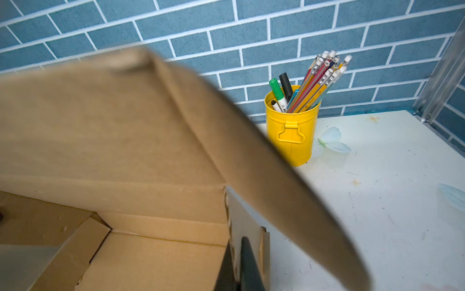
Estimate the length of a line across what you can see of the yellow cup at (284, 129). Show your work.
Physical size ≈ 8.4 cm
Opposite edges: (266, 126), (314, 134)
Size in the image = sqrt((314 - 266)^2 + (134 - 126)^2) = 49 px
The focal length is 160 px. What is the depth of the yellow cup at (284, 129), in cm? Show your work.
Depth = focal length * physical size / size in the image = 160 * 8.4 / 49 = 27.4 cm
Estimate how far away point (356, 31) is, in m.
0.332
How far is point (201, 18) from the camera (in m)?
0.339
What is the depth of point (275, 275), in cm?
21.3
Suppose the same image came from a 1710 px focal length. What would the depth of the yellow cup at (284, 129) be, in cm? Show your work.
Depth = focal length * physical size / size in the image = 1710 * 8.4 / 49 = 293.1 cm
